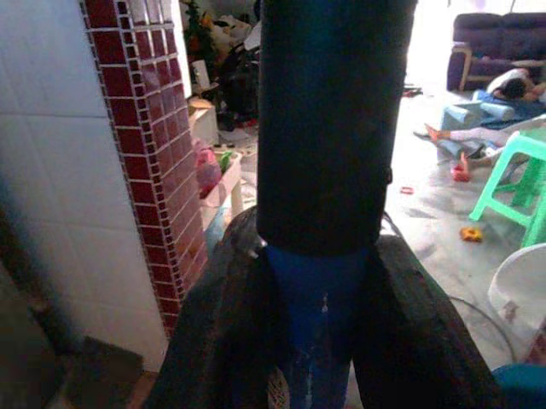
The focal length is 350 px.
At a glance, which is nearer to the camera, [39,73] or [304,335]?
[304,335]

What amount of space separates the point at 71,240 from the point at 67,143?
0.25 meters

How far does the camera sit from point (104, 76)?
1.672 ft

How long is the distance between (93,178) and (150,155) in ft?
0.43

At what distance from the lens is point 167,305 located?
77.3cm

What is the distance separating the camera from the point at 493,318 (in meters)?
1.07

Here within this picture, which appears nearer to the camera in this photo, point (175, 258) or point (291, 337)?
point (291, 337)

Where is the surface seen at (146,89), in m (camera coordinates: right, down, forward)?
(-0.193, -0.172, 0.536)

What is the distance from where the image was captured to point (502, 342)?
999mm

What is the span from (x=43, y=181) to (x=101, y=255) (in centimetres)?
18.6

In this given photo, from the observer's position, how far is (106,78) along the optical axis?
0.51m

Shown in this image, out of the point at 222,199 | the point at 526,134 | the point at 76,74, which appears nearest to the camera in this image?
the point at 76,74

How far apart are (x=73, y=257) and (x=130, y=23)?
53.1cm

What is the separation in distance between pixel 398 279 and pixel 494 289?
4.180 ft

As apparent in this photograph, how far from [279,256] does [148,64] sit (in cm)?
55.7

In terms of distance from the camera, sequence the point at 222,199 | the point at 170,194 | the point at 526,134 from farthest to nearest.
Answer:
the point at 526,134
the point at 222,199
the point at 170,194

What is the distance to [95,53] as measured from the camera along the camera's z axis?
0.49m

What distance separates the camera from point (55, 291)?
0.86 metres

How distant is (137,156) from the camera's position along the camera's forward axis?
576 millimetres

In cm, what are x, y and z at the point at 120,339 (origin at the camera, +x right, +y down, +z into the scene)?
(-39.5, 36.4, 90.9)

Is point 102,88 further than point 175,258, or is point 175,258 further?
point 175,258

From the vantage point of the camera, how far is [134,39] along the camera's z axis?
496 millimetres

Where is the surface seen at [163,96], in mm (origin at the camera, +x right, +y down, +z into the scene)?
(-185, -177, 593)
